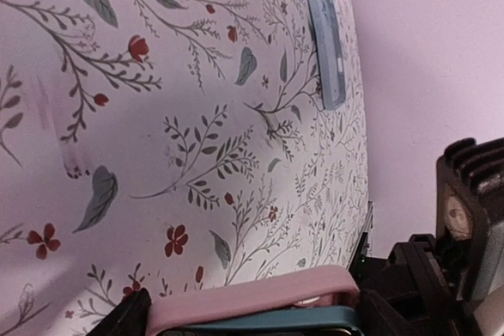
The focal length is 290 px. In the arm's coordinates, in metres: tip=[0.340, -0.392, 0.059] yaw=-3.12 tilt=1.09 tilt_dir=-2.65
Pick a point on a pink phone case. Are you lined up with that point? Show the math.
Pink phone case: pixel (328, 284)
Where the gripper would land if lowered straight down: (253, 309)
Error right in the image: about 0.004 m
Error up in the image: about 0.013 m
Image right, in the arm's axes = (cos(yaw), sin(yaw)) = (cos(-3.12), sin(-3.12)) = (-1.000, -0.022)
Image up, in the arm's axes = (-sin(yaw), cos(yaw)) = (0.022, -1.000)
Move = error right * image right + error up * image up = 0.004 * (-1.000, -0.022) + 0.013 * (0.022, -1.000) = (-0.004, -0.013) m
Target = tip + move = (0.340, -0.392) + (-0.004, -0.013) = (0.336, -0.405) m
Distance to move = sqrt((-0.004)^2 + (-0.013)^2) = 0.014 m
Lined up (within 0.02 m)? 0.014 < 0.02, so yes
